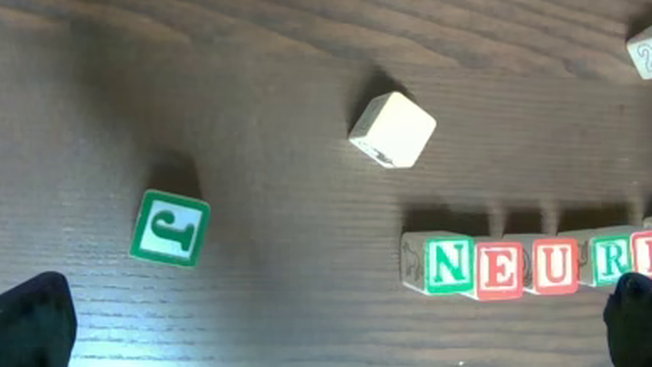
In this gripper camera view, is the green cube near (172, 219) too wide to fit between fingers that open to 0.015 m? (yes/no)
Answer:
yes
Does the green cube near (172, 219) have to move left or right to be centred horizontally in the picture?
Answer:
right
